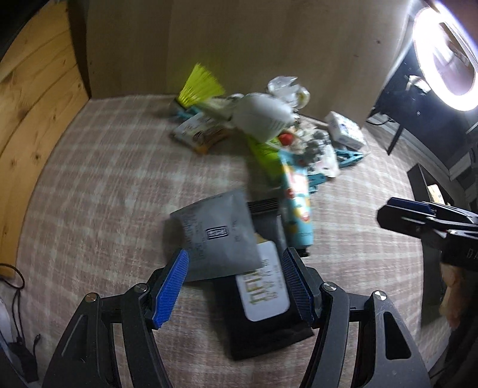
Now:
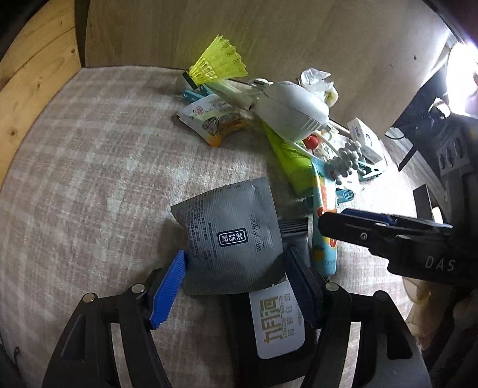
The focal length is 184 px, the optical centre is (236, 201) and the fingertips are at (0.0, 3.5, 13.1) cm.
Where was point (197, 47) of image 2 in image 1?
[183, 73]
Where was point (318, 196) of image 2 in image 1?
[285, 180]
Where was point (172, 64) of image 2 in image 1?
[165, 90]
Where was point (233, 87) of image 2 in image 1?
[216, 104]
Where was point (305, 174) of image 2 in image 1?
[275, 165]
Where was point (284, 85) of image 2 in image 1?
[251, 97]
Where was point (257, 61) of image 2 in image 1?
[234, 77]
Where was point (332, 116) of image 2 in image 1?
[308, 113]
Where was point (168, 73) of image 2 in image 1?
[163, 99]
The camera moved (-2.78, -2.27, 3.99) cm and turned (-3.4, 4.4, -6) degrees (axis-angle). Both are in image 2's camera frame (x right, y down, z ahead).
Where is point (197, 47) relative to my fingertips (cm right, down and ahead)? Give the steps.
Same point in image 1: (183, 73)
Lens distortion: large, but it has little effect on this depth
Without the rotation = (183, 73) rotated by (3.4, -4.4, 6) degrees = (180, 47)
Disparity in x = 180 - 197 = -17 px
Pixels from centre = 180 - 236 = -56 px
Depth = (focal length * move right - pixels from centre * move ahead) / disparity = (184 * (-2.78) - (-56) * 3.99) / (-17) = (-511.52 - (-223.44)) / (-17) = -288.08 / (-17) = 16.9 cm
Right of the camera ≈ -5.1 cm
Down from the camera ≈ -19.8 cm
Offset = (right, down, depth) - fingertips = (-5.1, -19.8, 16.9) - (0.0, 3.5, 13.1) = (-5.1, -23.3, 3.8) cm
Between the fingers? no
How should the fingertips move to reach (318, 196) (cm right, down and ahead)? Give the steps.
Same point in image 1: (285, 180)
Lens distortion: too large to triangulate
Estimated depth ≈ 13.8 cm
Right of the camera ≈ 6.5 cm
Down from the camera ≈ -0.4 cm
Offset = (right, down, depth) - fingertips = (6.5, -0.4, 13.8) - (0.0, 3.5, 13.1) = (6.5, -3.9, 0.7) cm
Between the fingers? no
